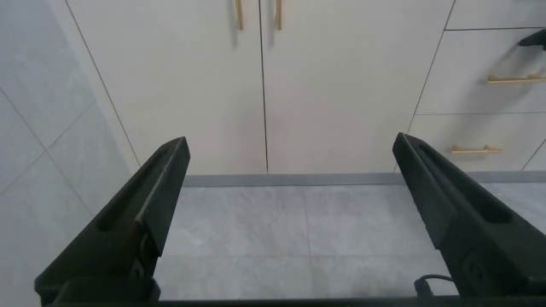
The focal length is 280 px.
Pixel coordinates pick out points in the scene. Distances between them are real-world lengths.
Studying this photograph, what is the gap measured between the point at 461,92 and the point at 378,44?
29.3cm

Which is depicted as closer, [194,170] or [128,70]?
[128,70]

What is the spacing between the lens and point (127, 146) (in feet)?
2.742

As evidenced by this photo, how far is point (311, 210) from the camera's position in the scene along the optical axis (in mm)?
958

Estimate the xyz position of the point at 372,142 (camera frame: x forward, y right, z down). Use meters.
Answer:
(0.849, 0.304, -0.044)

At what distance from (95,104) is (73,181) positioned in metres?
0.213

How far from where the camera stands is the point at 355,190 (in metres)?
1.017

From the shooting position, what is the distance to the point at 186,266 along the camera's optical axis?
80.9 cm

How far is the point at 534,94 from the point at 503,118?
89 mm

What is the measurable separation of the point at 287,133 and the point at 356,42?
0.306m

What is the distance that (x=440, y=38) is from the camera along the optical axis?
0.643 m

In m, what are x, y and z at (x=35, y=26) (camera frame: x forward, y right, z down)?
(0.546, -0.473, -0.262)

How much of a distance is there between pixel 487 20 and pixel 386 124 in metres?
0.322

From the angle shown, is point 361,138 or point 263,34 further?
point 361,138

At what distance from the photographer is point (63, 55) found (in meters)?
0.616

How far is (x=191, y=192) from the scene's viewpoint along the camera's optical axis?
1.016m

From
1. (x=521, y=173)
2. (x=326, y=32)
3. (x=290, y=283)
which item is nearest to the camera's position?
(x=326, y=32)

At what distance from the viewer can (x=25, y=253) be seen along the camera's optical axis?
51.2 cm

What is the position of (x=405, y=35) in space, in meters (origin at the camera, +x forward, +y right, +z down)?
(0.636, 0.306, -0.281)

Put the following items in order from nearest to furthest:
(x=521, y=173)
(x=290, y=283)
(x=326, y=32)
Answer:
(x=326, y=32), (x=290, y=283), (x=521, y=173)

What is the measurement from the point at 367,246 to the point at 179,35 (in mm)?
780

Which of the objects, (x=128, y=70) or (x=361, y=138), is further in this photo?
(x=361, y=138)

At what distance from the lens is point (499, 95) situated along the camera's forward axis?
0.761 metres
